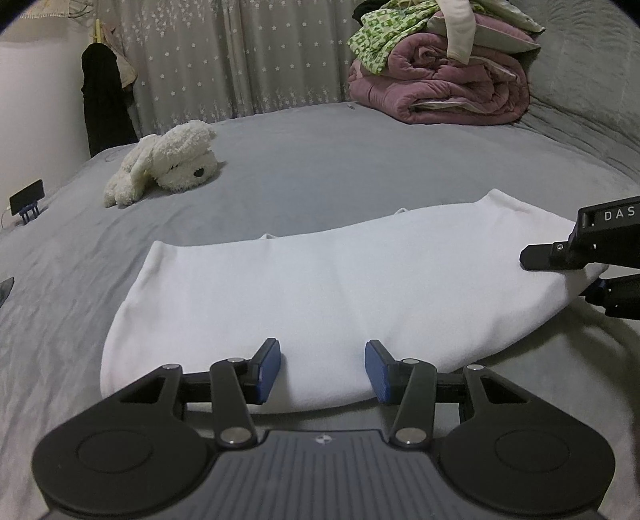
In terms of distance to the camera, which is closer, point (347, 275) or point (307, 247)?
point (347, 275)

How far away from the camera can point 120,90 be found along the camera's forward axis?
173.9 cm

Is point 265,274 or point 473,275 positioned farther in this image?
point 265,274

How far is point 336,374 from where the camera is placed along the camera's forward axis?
5.86 inches

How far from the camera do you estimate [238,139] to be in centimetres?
78.5

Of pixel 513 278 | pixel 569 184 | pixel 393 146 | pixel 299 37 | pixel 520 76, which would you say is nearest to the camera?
pixel 513 278

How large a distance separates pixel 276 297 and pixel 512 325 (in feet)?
0.51

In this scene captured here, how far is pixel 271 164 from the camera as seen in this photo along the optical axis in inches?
20.71

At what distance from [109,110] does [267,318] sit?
2846 millimetres

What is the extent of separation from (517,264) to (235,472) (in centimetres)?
20.6

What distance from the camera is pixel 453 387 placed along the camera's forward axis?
87 millimetres

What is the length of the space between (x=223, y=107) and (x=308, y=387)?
2.62m

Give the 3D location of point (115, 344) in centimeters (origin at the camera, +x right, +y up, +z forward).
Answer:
(-12.9, -4.3, 14.7)

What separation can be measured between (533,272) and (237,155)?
63.0 centimetres

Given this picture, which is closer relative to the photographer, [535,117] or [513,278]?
[513,278]

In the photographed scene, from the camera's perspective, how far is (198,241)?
315mm

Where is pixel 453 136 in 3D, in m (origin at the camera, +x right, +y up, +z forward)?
(0.328, 0.347, 0.630)

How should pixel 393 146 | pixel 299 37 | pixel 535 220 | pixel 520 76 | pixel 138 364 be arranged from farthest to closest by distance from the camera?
1. pixel 299 37
2. pixel 520 76
3. pixel 393 146
4. pixel 535 220
5. pixel 138 364

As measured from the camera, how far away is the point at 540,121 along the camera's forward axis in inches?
27.09

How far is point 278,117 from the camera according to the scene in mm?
1092

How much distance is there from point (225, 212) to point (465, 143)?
54.4 centimetres

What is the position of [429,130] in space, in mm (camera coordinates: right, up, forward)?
(283, 383, 681)

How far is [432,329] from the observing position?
0.16m
